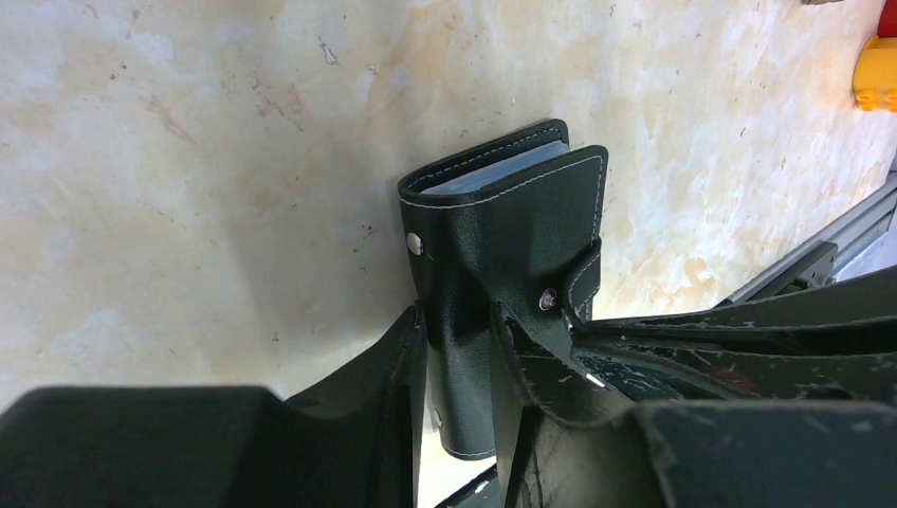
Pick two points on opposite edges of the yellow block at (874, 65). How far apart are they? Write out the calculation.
Real span ≈ 5.2 cm
Opposite edges: (874, 36), (874, 110)
Span in pixels = 110 - 36 = 74 px
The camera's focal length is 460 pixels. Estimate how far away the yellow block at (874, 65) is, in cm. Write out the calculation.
Depth = focal length × real span / span in pixels = 460 × 5.2 / 74 = 32.3 cm
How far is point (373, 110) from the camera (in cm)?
12.2
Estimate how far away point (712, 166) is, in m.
0.244
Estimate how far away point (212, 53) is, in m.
0.097
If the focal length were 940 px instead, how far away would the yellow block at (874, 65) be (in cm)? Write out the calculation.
Depth = focal length × real span / span in pixels = 940 × 5.2 / 74 = 66.1 cm
